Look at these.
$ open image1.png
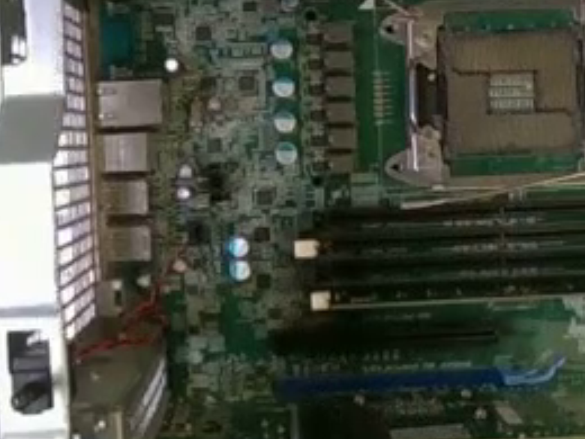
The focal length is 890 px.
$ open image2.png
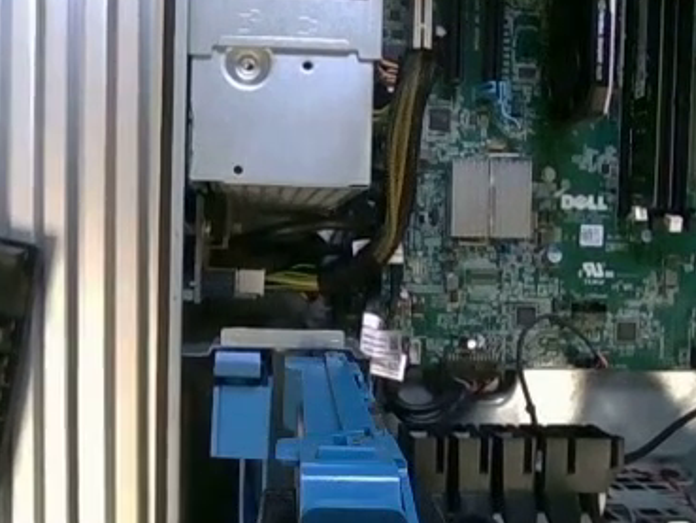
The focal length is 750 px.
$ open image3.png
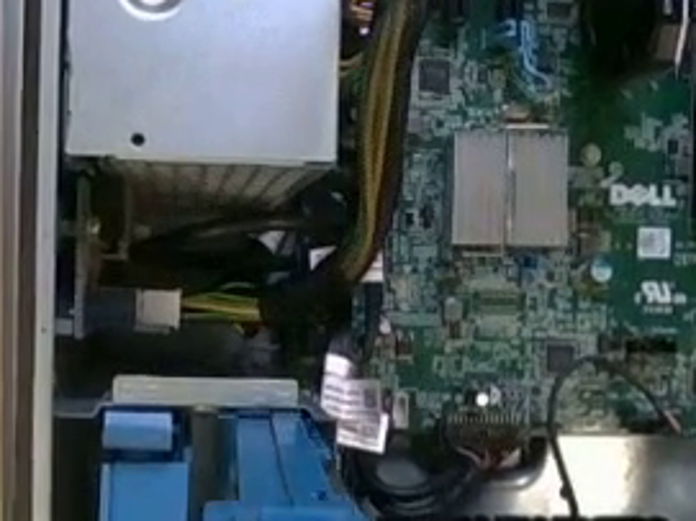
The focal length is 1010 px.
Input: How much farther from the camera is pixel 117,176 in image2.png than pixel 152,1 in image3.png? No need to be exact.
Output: 184mm
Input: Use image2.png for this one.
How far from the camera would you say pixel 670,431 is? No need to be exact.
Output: 402mm
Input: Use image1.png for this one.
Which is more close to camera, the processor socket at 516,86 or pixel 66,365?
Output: Pixel 66,365
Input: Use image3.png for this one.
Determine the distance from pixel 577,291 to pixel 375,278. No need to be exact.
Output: 103mm
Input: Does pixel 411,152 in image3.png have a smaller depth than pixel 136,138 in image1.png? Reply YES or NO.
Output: NO
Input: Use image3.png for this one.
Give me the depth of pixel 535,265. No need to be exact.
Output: 398mm
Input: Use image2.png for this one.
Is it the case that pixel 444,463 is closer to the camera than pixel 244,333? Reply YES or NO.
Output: NO
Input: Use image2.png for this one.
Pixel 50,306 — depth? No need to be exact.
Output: 412mm
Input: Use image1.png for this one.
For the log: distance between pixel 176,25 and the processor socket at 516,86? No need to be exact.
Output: 140mm
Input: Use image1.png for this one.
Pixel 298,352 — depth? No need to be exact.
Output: 364mm
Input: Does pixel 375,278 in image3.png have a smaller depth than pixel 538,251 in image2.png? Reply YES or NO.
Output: YES
